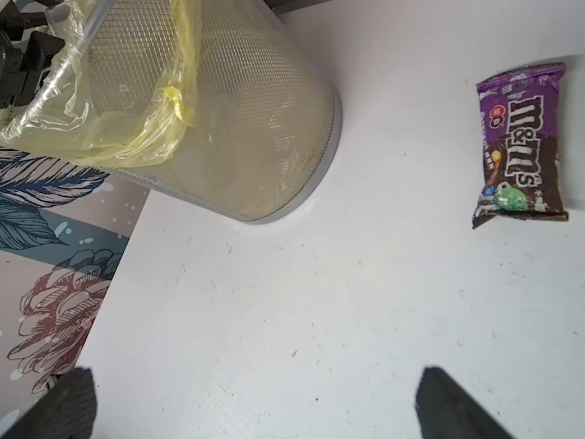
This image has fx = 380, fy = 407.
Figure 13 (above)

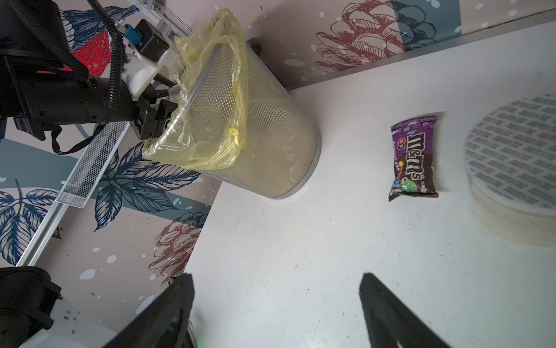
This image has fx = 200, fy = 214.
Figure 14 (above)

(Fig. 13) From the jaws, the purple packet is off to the right as seen in the photo.
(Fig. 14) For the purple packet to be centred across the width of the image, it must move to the left.
